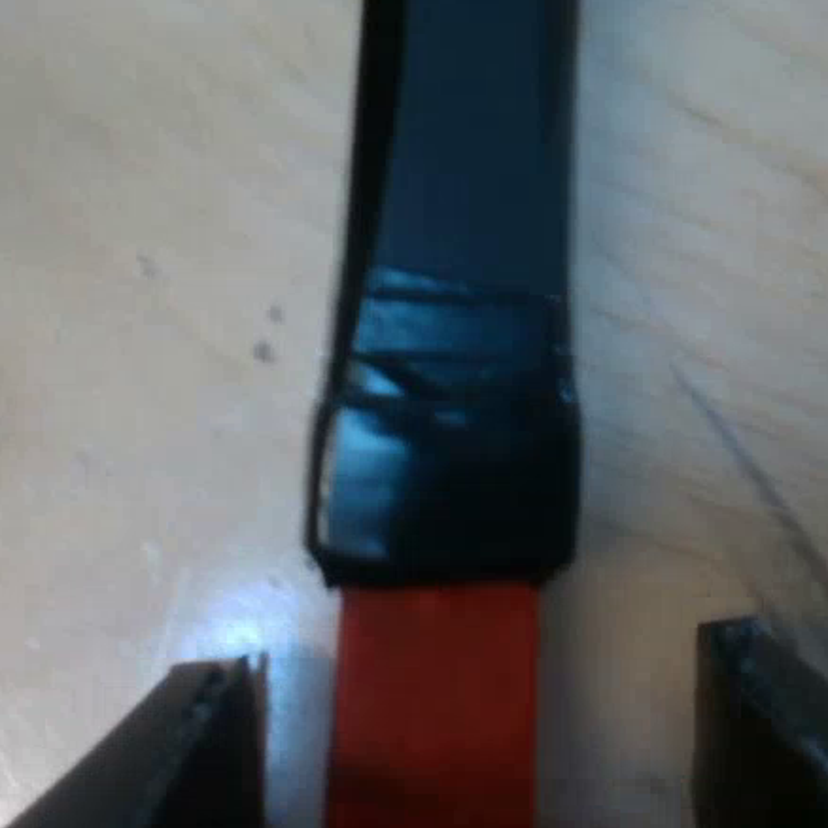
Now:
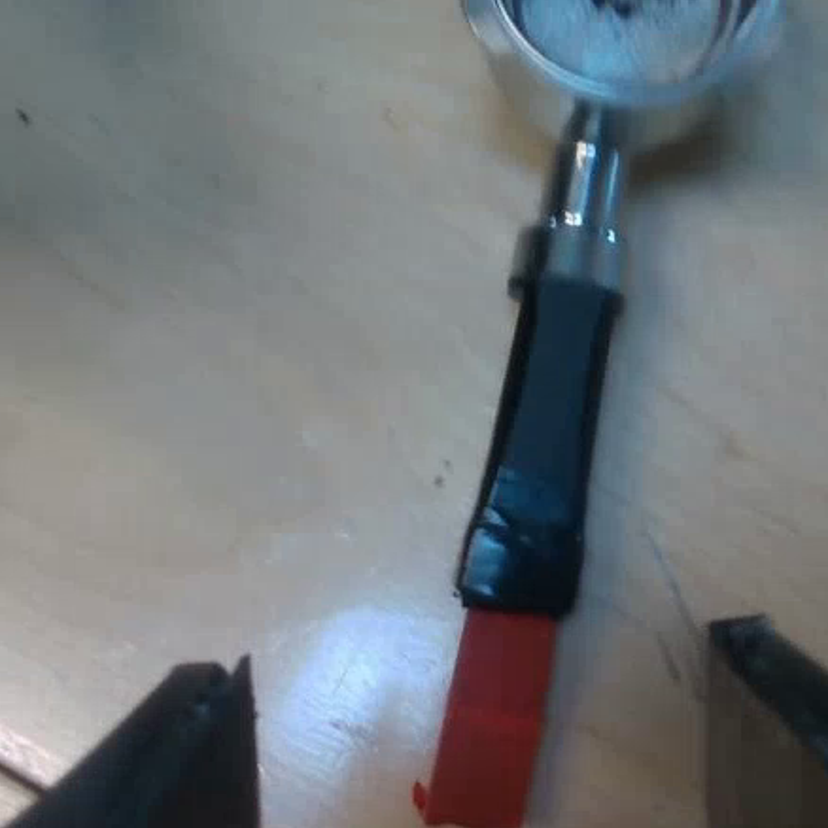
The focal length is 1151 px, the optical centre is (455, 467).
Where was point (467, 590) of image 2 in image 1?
[332, 553]
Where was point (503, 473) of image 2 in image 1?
[379, 280]
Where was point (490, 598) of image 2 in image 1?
[383, 563]
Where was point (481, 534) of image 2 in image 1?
[346, 422]
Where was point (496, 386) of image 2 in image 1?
[345, 134]
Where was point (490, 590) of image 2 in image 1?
[381, 546]
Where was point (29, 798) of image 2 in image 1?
out of view
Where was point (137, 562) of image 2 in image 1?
out of view
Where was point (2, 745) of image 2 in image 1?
out of view
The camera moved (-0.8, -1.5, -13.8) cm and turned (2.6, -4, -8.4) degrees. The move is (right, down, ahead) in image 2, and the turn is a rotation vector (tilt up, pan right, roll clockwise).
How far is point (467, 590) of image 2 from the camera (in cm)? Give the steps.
Same point in image 1: (332, 553)
Lens distortion: small
With the camera's turn undone = (332, 553) rotated by (-2.6, 4, 8.4) degrees = (397, 592)
Shift in x = 397 − 467 = -70 px
Pixels from centre = 397 − 455 = -58 px
Depth = (focal length × move right − pixels from centre × move ahead) ÷ shift = (1151 × (-0.8) − (-58) × (-13.8)) ÷ (-70) = (-920.8 − 800.4) ÷ (-70) = -1721.2 ÷ (-70) = 24.6 cm
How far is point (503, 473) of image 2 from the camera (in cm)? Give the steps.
Same point in image 1: (379, 280)
Lens distortion: small
With the camera's turn undone = (379, 280) rotated by (-2.6, 4, 8.4) degrees = (484, 330)
Shift in y = 330 − 473 = -143 px
Pixels from centre = 330 − 467 = -137 px
Depth = (focal length × move down − pixels from centre × move ahead) ÷ shift = (1151 × (-1.5) − (-137) × (-13.8)) ÷ (-143) = (-1726.5 − 1890.6) ÷ (-143) = -3617.1 ÷ (-143) = 25.3 cm
